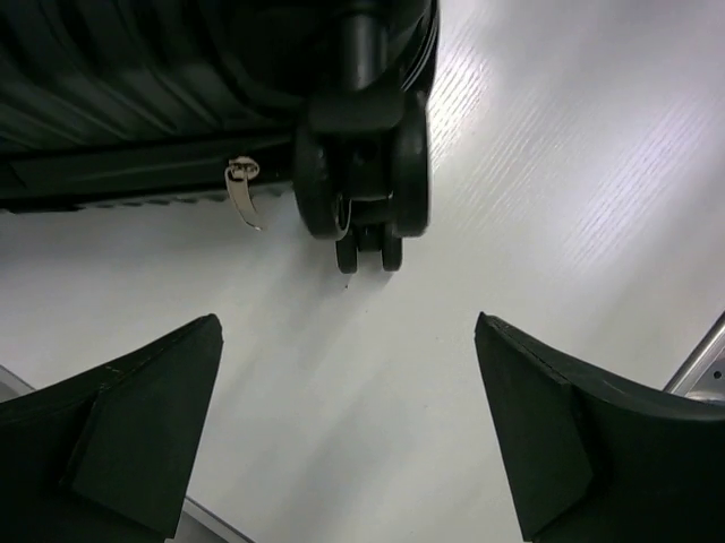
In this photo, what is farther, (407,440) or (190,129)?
(407,440)

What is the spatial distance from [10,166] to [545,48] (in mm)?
346

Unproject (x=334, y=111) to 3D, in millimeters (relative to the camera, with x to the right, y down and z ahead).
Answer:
(-10, -49, 136)

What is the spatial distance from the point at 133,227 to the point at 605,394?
350 millimetres

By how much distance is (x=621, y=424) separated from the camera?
66 millimetres

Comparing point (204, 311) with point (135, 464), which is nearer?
point (135, 464)

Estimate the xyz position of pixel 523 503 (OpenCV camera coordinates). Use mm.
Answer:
(39, 58, 109)

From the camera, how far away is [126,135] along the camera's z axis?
0.184 meters

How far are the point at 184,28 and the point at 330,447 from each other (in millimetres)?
306

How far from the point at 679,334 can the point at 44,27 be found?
0.421 m

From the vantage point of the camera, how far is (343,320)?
1.132 feet

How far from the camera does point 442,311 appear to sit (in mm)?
344

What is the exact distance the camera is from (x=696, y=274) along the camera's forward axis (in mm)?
341

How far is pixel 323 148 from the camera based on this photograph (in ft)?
0.464

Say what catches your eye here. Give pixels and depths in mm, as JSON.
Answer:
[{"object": "twin caster wheel", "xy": [363, 170], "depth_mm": 151}]

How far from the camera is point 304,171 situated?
14.3 cm

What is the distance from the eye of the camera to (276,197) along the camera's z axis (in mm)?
339

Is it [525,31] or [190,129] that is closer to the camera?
[190,129]
